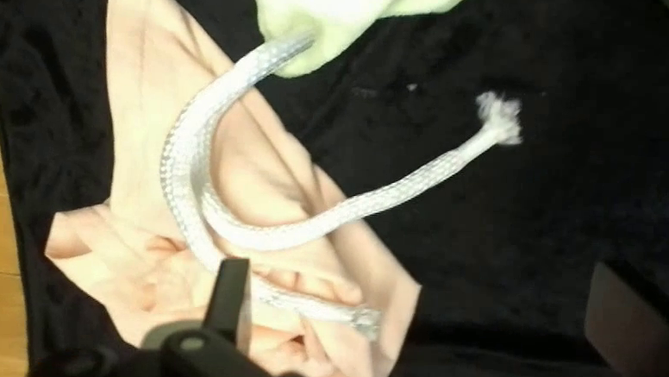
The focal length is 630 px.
### What's the camera depth reading for the pale peach cloth @ (145, 96)? (Unit: millimetres) A rough figure will do. Spell it out.
three hundred ninety-two millimetres

### the surface at (159, 352) or the surface at (534, 216) nearer to camera
the surface at (159, 352)

### Tell me how far into the scene the surface at (114, 260) sits, measured from the camera. (Unit: millimetres) A rough figure will do. Spell it out.
four hundred twelve millimetres

### What's the distance between the pale peach cloth @ (145, 96) and the surface at (534, 216)? (Unit: millimetres) A rough figure will do. Spell it out.
two hundred fifty millimetres

### Relative to the camera, is the surface at (349, 15) farther off than the surface at (166, 122)? Answer yes or no.
no

### From where this photo was taken, how far away is the surface at (379, 158)? (Unit: millimetres) A rough figure will do. Spell it out.
three hundred ninety-six millimetres

